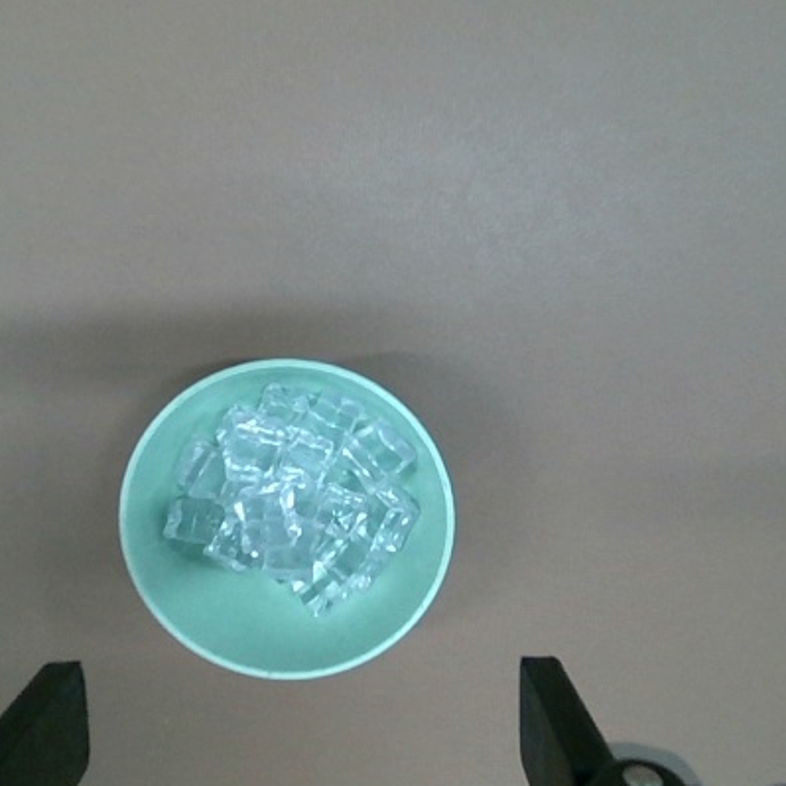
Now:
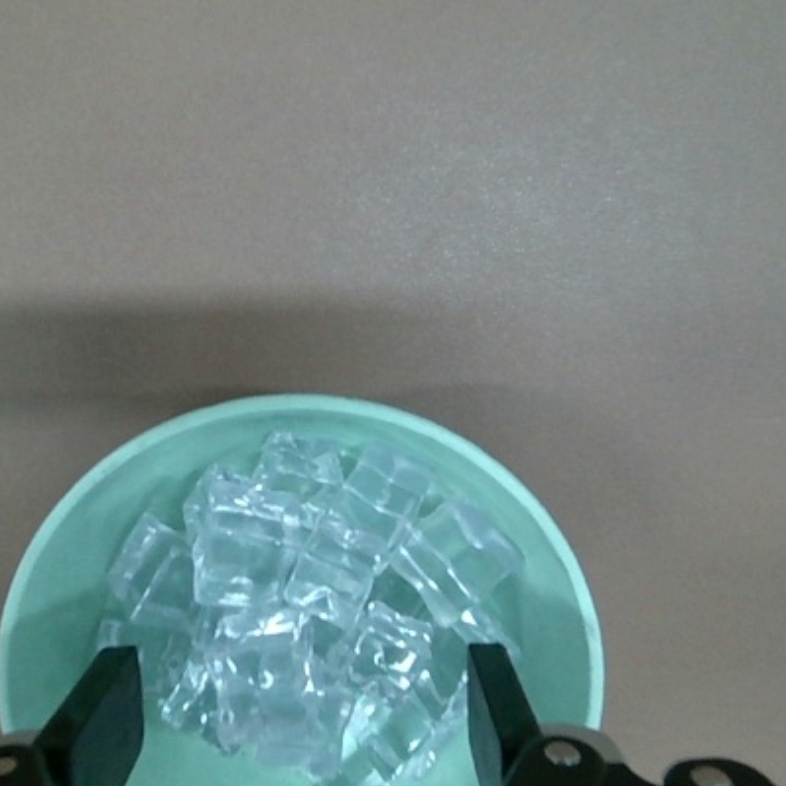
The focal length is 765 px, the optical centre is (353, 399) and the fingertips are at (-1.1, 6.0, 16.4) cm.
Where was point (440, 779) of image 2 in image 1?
[376, 592]
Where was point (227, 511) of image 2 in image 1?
[243, 427]
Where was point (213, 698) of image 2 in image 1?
[237, 534]
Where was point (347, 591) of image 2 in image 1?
[312, 471]
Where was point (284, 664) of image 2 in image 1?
[277, 512]
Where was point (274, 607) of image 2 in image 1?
[271, 481]
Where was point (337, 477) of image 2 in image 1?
[306, 408]
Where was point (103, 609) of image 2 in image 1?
[172, 491]
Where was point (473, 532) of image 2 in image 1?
[388, 440]
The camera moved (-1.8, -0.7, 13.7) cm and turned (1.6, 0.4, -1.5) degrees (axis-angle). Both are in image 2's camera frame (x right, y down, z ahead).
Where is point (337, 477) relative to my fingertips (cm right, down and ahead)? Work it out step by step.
Same point in image 1: (306, 408)
Lens distortion: small
Without the rotation = (306, 408) rotated by (-1.6, -0.4, 1.5) degrees = (300, 428)
Disparity in y = 428 - 477 = -49 px
Pixels from centre = 428 - 399 = 29 px
Depth = (focal length × move down - pixels from centre × move ahead) / disparity = (765 × (-0.7) - 29 × 13.7) / (-49) = (-535.5 - 397.3) / (-49) = -932.8 / (-49) = 19.0 cm
Right of the camera = (x - centre x) × depth / focal length = (337 - 353) × 19.0 / 765 = -0.4 cm
Down from the camera = (y - centre y) × depth / focal length = (477 - 399) × 19.0 / 765 = 1.9 cm
From the fingertips = (right, down, depth) - fingertips = (-0.4, 1.9, 19.0) - (-1.1, 6.0, 16.4) = (0.7, -4.1, 2.6) cm
Between the fingers? no
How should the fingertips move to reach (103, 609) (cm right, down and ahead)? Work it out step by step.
Same point in image 1: (172, 491)
Lens distortion: small
Without the rotation = (172, 491) rotated by (-1.6, -0.4, 1.5) degrees = (163, 508)
Disparity in y = 508 - 609 = -101 px
Pixels from centre = 508 - 399 = 109 px
Depth = (focal length × move down - pixels from centre × move ahead) / disparity = (765 × (-0.7) - 109 × 13.7) / (-101) = (-535.5 - 1493.3) / (-101) = -2028.8 / (-101) = 20.1 cm
Right of the camera = (x - centre x) × depth / focal length = (103 - 353) × 20.1 / 765 = -6.6 cm
Down from the camera = (y - centre y) × depth / focal length = (609 - 399) × 20.1 / 765 = 5.5 cm
From the fingertips = (right, down, depth) - fingertips = (-6.6, 5.5, 20.1) - (-1.1, 6.0, 16.4) = (-5.5, -0.5, 3.7) cm
Between the fingers? no
